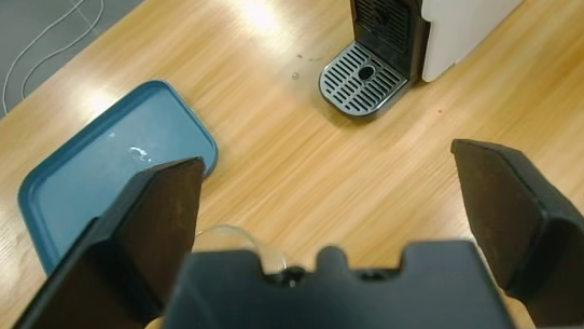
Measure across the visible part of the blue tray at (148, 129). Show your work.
Physical size ≈ 24.3 cm
Opposite edges: (26, 221), (194, 117)
Size in pixels = √((194 - 26)² + (221 - 117)²) = 198 px
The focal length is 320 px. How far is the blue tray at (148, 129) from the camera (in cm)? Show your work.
Depth = focal length · physical size / size in pixels = 320 · 24.3 / 198 = 39.3 cm
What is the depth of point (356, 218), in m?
0.331
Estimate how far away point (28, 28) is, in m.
1.709
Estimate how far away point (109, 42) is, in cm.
46.9
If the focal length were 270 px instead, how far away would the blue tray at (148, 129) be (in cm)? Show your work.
Depth = focal length · physical size / size in pixels = 270 · 24.3 / 198 = 33.1 cm
